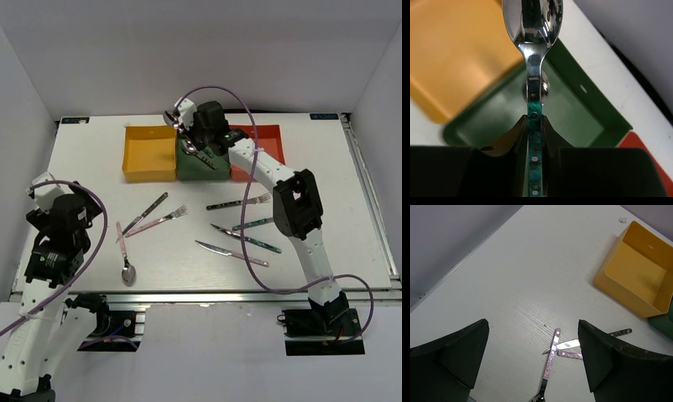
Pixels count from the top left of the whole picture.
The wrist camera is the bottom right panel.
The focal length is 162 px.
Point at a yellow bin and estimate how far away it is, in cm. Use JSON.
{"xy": [640, 270], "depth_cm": 47.5}
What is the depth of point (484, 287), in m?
0.38
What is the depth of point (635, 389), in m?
0.06
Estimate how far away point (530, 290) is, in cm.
40.0
